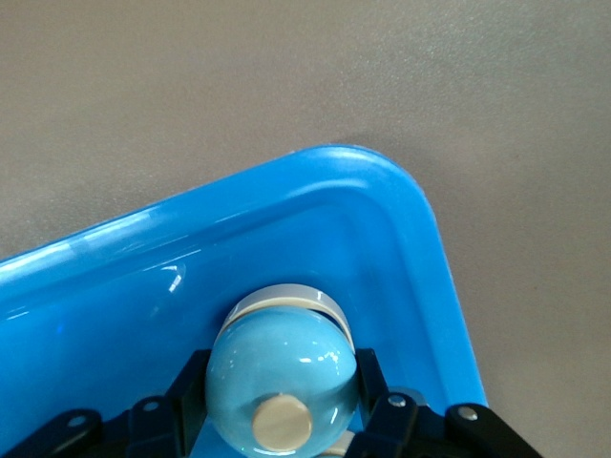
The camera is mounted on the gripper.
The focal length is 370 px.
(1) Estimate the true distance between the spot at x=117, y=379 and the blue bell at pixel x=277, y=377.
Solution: 0.093m.
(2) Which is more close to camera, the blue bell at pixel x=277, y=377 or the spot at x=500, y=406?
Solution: The blue bell at pixel x=277, y=377.
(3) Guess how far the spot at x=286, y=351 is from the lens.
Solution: 0.124m.
